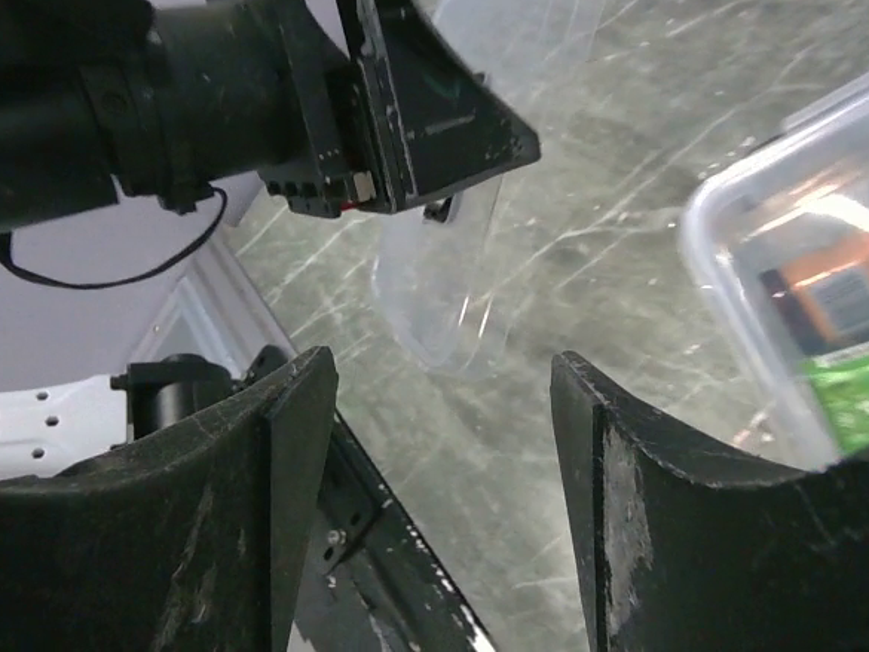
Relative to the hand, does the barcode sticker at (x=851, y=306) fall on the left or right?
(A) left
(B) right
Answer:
(B) right
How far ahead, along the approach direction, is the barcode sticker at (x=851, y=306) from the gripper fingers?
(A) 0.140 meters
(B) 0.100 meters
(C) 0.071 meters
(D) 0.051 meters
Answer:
(C) 0.071 meters
